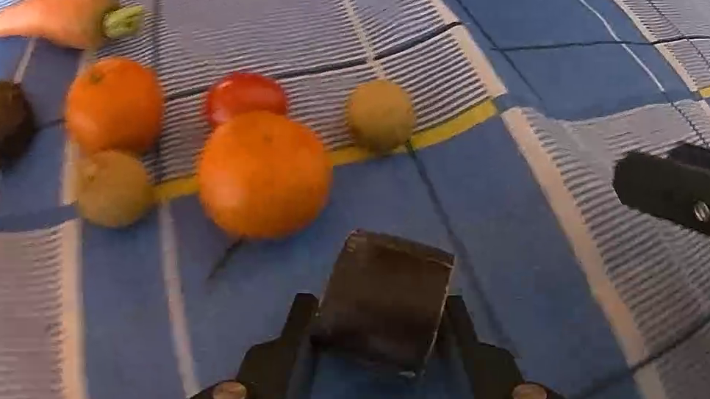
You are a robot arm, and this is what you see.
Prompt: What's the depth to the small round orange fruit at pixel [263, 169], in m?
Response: 0.122

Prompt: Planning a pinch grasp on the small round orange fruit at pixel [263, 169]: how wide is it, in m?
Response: 0.039

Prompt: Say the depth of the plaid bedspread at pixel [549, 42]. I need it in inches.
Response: 8.8

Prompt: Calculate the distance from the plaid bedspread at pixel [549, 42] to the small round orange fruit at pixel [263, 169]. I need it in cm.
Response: 17.7

